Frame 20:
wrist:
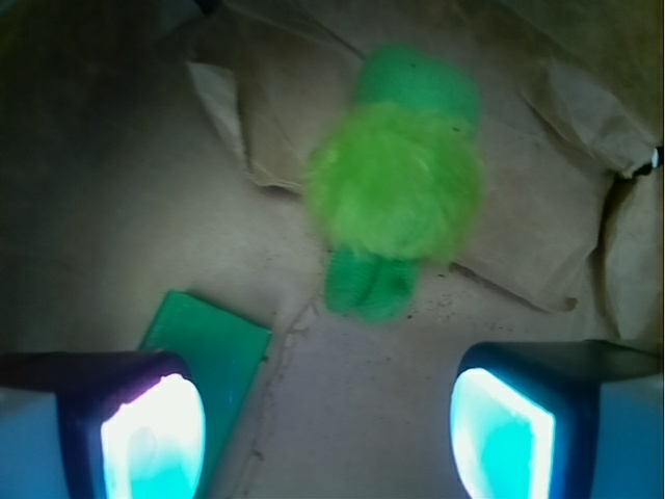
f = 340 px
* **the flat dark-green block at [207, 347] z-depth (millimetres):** 87
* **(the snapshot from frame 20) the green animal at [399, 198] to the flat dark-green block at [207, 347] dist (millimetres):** 60
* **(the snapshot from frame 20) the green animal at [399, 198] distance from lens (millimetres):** 77
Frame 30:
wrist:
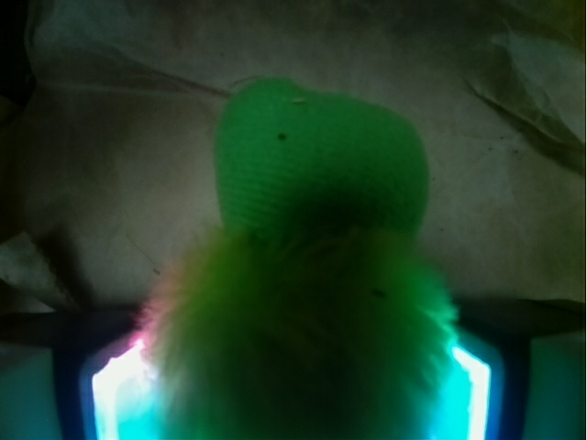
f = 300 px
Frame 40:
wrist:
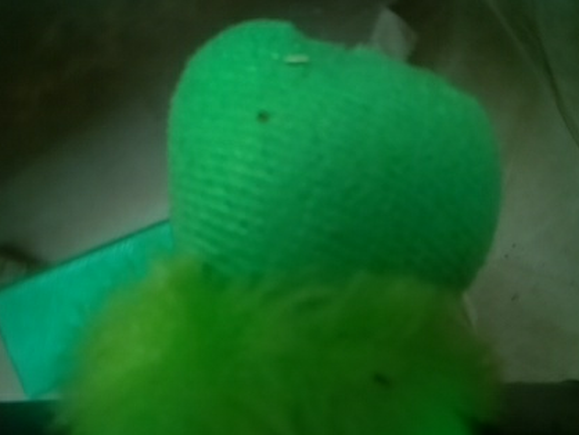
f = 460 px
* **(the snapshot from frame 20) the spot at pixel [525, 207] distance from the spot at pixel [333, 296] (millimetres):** 77
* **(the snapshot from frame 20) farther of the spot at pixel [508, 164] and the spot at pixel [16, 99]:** spot at pixel [508, 164]
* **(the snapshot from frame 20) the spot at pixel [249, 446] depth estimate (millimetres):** 100
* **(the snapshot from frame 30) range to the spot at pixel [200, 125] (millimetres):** 73
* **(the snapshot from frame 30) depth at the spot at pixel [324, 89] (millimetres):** 72
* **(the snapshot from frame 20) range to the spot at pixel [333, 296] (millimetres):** 91
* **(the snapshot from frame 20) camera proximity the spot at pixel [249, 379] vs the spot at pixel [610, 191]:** spot at pixel [249, 379]
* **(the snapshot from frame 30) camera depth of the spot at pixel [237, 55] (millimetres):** 69
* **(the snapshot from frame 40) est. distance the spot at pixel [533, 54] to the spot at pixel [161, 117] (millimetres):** 108
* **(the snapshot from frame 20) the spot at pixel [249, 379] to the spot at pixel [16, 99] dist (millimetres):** 93
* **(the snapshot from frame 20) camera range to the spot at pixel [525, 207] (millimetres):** 115
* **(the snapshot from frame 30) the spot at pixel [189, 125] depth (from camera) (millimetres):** 73
